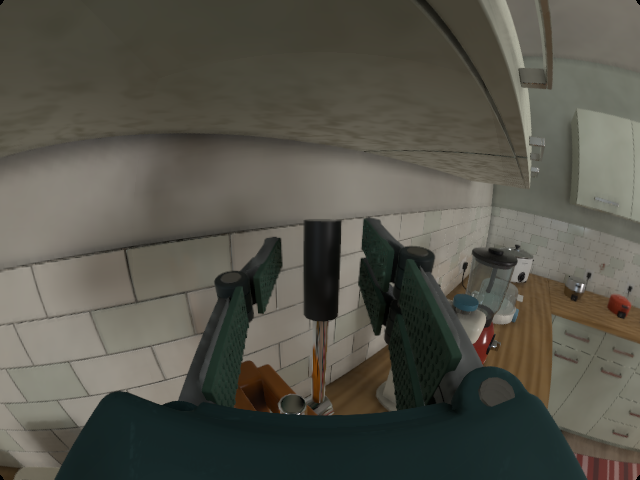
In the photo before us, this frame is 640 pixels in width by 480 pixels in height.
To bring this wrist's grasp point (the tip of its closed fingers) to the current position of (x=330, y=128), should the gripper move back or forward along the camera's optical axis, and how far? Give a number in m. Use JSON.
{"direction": "forward", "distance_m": 0.089}

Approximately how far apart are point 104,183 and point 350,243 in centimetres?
44.4

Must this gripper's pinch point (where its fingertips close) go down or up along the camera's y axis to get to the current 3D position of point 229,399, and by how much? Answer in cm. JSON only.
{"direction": "down", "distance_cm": 4.1}

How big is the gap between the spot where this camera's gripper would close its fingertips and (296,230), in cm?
22.9

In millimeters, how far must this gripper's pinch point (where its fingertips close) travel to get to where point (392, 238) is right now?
58

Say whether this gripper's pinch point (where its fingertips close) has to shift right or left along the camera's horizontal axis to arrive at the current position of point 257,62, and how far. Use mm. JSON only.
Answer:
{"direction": "left", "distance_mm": 33}

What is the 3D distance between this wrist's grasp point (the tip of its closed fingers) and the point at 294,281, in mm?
254

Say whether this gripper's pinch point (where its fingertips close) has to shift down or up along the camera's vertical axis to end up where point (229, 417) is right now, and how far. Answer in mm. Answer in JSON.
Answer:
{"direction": "down", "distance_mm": 20}

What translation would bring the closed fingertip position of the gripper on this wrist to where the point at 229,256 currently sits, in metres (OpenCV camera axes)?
(-0.132, 0.006, 0.154)

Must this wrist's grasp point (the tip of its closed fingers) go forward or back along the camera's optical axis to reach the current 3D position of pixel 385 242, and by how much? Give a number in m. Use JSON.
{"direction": "back", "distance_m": 0.041}

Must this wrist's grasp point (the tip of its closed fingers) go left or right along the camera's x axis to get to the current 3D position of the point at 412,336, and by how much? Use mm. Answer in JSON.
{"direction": "right", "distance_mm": 37}

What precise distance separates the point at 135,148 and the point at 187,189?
92 mm

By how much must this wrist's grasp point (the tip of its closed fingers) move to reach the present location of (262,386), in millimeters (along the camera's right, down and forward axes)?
(-56, 122, 19)

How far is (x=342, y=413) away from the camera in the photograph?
0.476m

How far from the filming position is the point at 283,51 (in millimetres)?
86

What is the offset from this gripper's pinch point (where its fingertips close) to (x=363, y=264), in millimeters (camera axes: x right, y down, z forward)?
(33, 1, 12)

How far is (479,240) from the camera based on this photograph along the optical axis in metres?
1.394

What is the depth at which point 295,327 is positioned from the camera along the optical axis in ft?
1.460

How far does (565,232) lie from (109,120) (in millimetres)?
2209

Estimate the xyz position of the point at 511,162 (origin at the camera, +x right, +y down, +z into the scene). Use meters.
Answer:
(0.316, -0.128, 0.291)
